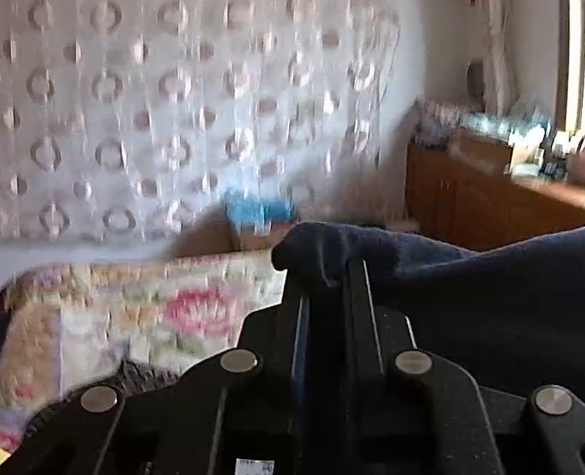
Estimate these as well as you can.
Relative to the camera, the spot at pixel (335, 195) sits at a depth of 2.31 m.
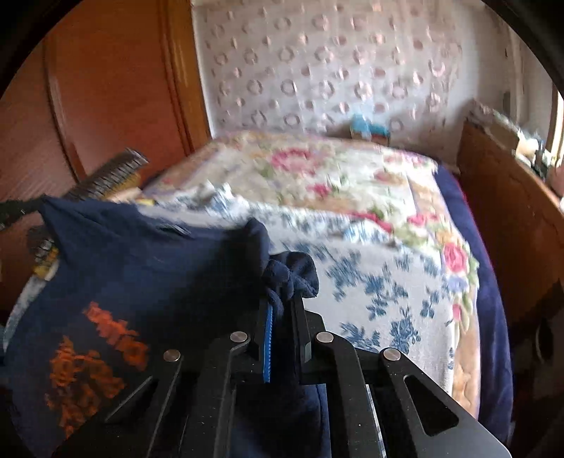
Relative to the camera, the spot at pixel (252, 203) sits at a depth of 0.71 m.
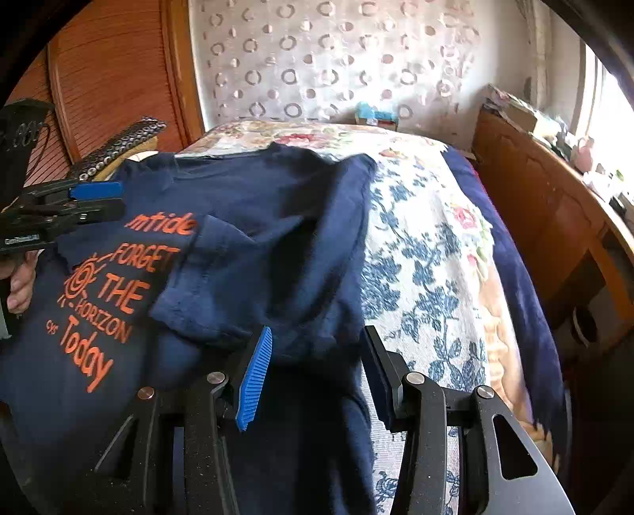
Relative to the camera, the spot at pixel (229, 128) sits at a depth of 1.18 m.
